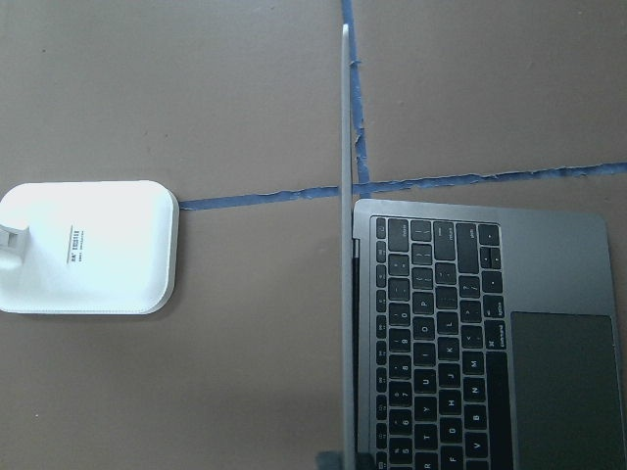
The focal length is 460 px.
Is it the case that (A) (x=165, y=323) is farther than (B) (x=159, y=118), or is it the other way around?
(B) (x=159, y=118)

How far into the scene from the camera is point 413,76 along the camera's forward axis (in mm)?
432

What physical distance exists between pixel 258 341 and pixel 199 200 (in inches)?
5.58

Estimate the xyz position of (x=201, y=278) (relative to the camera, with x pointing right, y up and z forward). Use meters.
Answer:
(-0.100, -0.036, 0.404)

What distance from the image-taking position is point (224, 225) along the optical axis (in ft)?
1.35

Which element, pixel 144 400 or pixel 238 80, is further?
pixel 238 80

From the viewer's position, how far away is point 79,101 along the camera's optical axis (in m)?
0.47

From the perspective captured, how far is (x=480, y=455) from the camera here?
319mm

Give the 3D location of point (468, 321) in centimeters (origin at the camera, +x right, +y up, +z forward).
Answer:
(11.7, -6.4, 34.6)

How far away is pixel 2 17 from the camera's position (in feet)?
1.65

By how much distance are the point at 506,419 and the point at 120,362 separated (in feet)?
1.03

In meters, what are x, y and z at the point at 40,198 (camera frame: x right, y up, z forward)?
(-0.253, 0.037, 0.422)

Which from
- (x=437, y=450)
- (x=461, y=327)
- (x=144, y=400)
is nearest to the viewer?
(x=437, y=450)

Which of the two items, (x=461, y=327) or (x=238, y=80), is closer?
(x=461, y=327)

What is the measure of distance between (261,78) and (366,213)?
186 millimetres

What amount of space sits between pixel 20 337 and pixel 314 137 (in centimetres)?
32.6

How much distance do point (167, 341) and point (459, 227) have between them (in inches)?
10.46

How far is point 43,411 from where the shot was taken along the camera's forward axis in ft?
1.29

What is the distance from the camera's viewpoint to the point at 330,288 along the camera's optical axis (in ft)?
1.27

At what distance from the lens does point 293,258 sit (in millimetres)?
398

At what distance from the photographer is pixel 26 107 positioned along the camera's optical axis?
47.1 centimetres

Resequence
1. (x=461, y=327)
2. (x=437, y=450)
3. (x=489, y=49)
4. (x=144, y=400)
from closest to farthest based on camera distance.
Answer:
(x=437, y=450)
(x=461, y=327)
(x=144, y=400)
(x=489, y=49)

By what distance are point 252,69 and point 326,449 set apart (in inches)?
13.98
